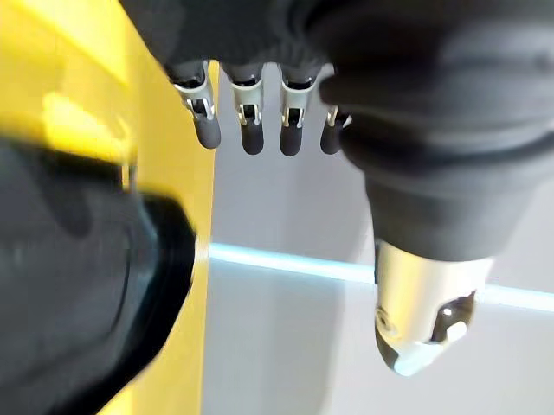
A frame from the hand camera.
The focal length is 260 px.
I'm wondering how far the surface at (177,73) is from the surface at (28,197). Report lengths in centimeters. Reply in plain English.
Answer:
The surface at (28,197) and the surface at (177,73) are 8.4 cm apart.
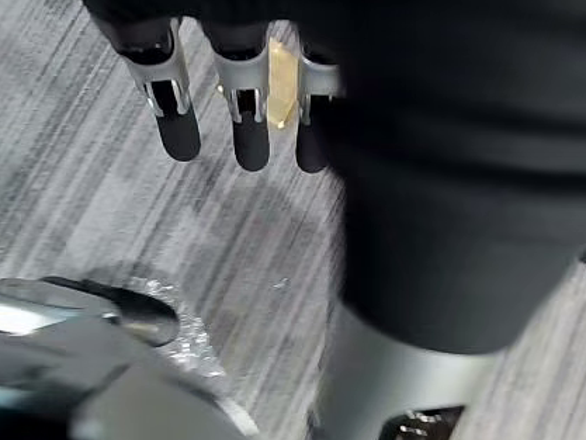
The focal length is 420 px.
I'm wondering how far the surface at (530,297) is from the surface at (127,200). Report lengths in centimeters. Reply in plain English.
Answer:
The surface at (127,200) and the surface at (530,297) are 62.1 cm apart.
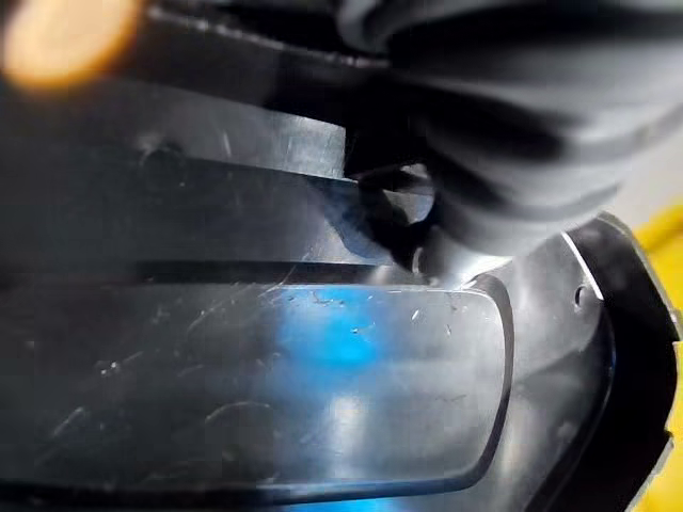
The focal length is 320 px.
I'm wondering how far the surface at (145,434) is from the surface at (85,366). Report lengths in centimeters. Reply in plain English.
Answer:
The surface at (85,366) and the surface at (145,434) are 2.2 cm apart.
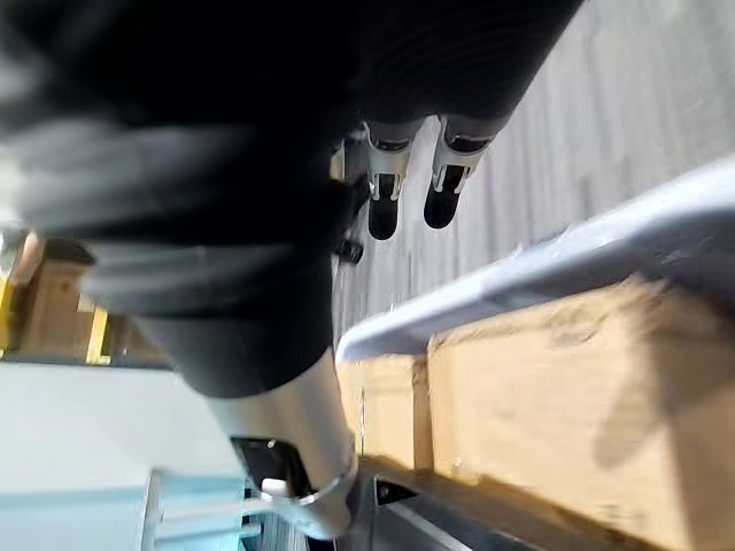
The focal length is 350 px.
I'm wondering how far the surface at (17,107) is from the surface at (320,351). Report lengths in centimeters. Reply in plain English.
Answer:
The surface at (320,351) and the surface at (17,107) are 5.7 cm apart.
